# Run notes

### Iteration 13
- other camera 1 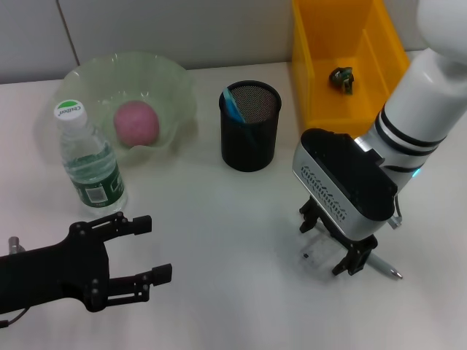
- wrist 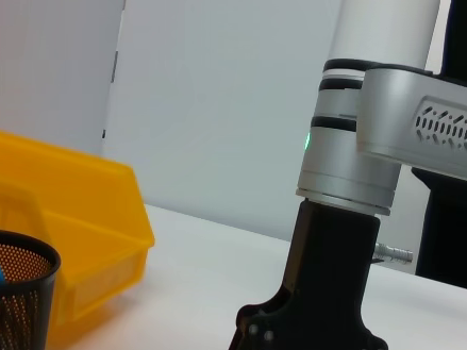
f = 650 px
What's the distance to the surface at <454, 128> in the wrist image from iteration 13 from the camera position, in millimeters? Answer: 311 millimetres

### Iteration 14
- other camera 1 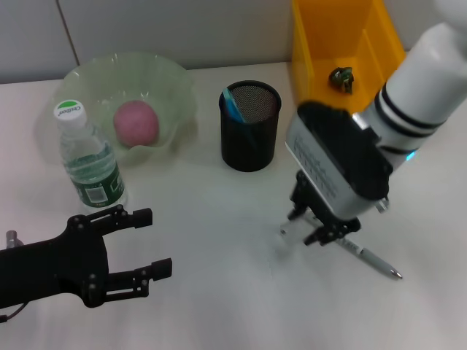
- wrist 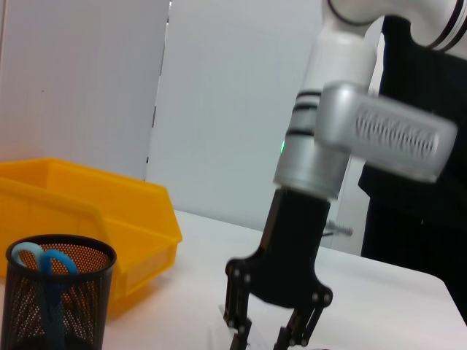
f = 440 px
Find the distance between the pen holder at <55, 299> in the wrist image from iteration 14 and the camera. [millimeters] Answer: 321 millimetres
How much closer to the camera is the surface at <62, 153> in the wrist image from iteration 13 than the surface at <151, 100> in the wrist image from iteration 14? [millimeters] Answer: 310 millimetres
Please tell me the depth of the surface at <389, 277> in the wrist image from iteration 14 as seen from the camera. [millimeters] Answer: 728 millimetres
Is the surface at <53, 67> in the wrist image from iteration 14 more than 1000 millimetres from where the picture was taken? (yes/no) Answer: no
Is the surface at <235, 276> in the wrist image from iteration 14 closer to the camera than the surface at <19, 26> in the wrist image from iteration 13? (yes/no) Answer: yes
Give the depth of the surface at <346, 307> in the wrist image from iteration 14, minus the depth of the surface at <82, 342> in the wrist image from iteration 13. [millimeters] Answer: 102 millimetres
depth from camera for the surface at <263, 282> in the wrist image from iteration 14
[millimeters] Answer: 356 millimetres
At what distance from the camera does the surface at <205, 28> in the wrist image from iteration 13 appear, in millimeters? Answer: 851 millimetres
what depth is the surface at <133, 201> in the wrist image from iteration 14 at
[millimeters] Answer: 567 millimetres
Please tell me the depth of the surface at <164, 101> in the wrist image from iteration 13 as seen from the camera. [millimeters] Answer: 877 millimetres
